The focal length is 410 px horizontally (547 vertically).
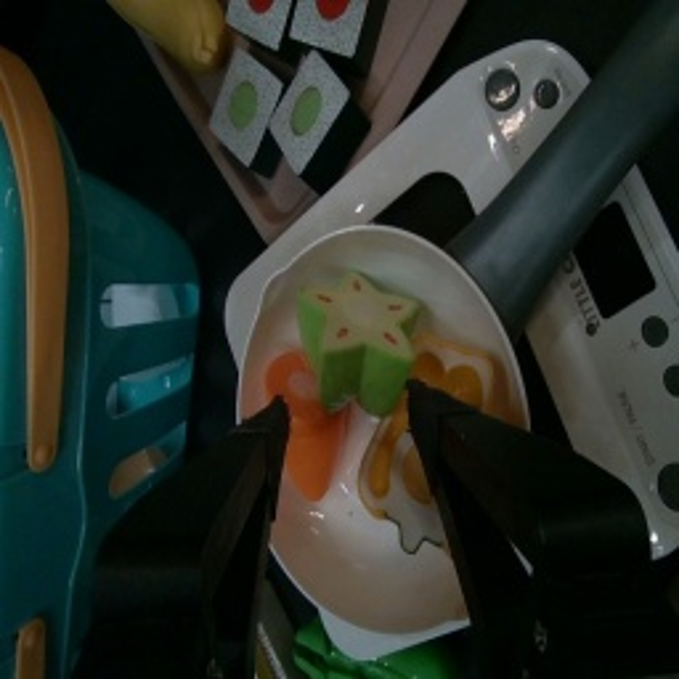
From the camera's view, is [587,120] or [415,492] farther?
[415,492]

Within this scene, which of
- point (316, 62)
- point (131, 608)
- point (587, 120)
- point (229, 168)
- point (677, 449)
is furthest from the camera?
point (229, 168)

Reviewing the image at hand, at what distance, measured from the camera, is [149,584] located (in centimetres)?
7.0

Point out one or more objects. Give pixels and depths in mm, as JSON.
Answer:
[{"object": "starfruit", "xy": [364, 338], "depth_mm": 145}, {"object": "white scale-like board", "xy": [624, 293], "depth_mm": 143}, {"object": "teal basket", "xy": [94, 346], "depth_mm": 168}, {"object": "white pan", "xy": [370, 531], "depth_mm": 179}]

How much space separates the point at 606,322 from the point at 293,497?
5.20 inches

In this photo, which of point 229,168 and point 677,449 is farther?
point 229,168

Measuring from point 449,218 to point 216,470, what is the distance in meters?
0.121

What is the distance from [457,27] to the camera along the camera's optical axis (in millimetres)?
184

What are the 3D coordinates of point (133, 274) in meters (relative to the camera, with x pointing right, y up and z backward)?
(-0.093, 0.024, -0.193)

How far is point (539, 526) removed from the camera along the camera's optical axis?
0.071 metres

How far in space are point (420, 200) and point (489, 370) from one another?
0.063m

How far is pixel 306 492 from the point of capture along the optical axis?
17.8cm

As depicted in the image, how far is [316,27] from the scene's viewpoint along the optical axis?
19.2 centimetres

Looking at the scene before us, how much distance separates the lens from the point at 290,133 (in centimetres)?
19.6

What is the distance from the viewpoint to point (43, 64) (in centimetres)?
31.4

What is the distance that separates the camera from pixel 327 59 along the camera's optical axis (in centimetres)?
19.7

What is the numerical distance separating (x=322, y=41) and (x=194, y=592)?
0.184m

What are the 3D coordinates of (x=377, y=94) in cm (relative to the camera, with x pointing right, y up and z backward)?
(2.2, 9.0, -19.9)
